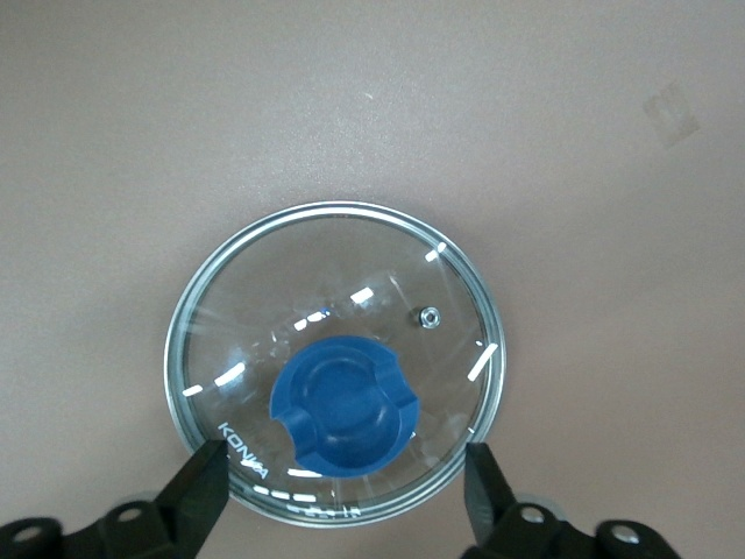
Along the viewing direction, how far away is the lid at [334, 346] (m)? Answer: 0.181 m
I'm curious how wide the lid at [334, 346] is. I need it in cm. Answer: 17.3 cm
